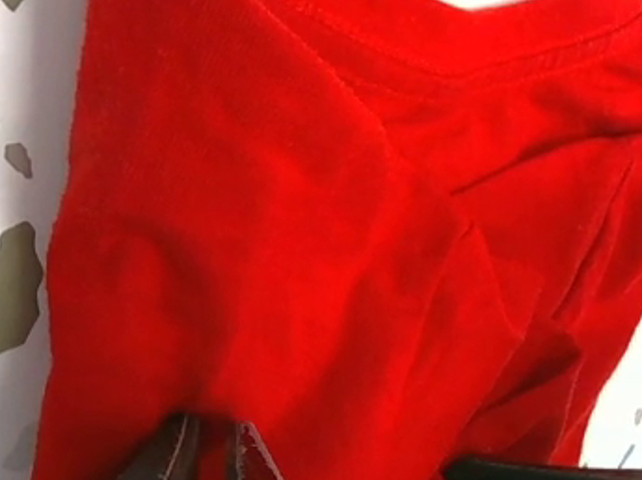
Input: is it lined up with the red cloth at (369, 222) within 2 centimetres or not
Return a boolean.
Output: False
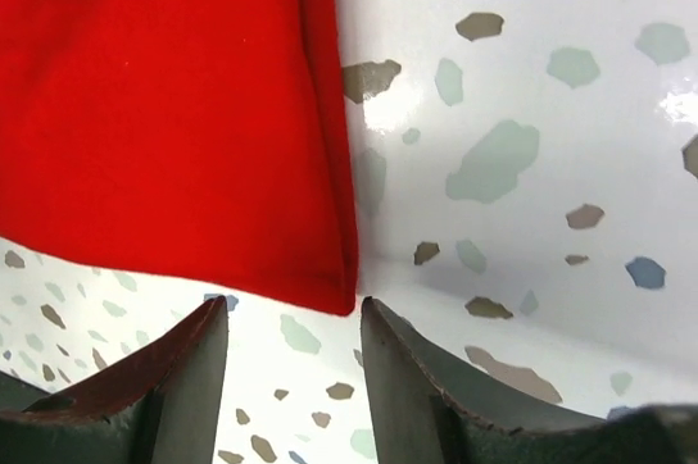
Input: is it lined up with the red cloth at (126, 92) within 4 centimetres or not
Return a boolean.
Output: False
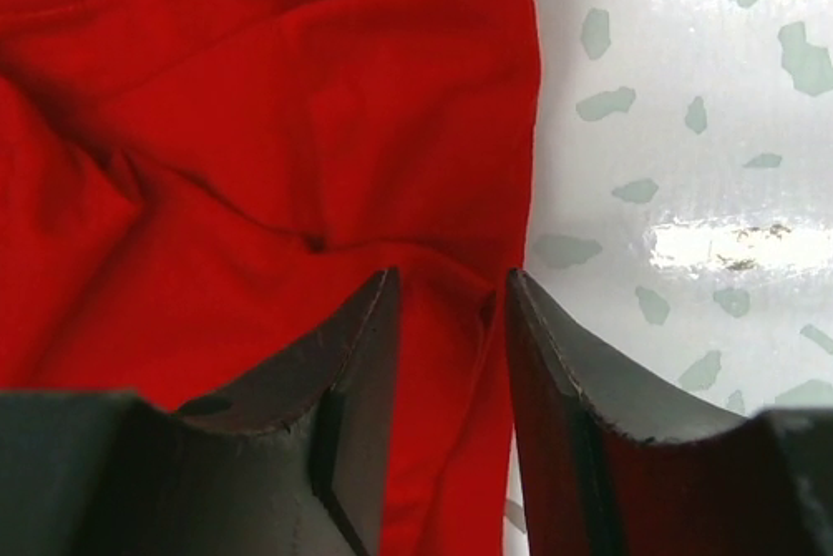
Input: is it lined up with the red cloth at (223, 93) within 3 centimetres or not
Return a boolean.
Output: False
